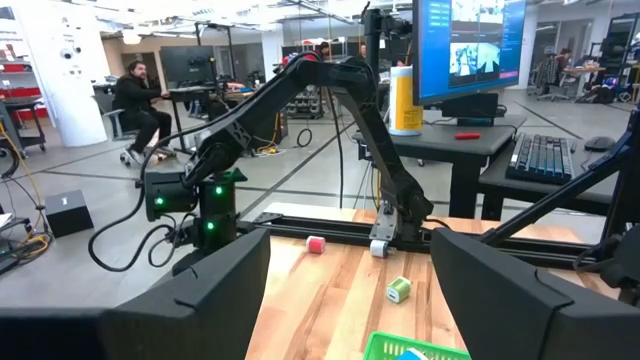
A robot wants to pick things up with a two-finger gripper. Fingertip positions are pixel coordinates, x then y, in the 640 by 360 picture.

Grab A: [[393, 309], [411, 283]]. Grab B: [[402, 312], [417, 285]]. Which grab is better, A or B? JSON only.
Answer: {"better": "A", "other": "slips"}

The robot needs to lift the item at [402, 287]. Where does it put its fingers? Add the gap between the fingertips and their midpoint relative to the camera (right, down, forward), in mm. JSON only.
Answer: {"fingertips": [[375, 298], [419, 287]], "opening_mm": 85, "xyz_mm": [131, 192, 565]}

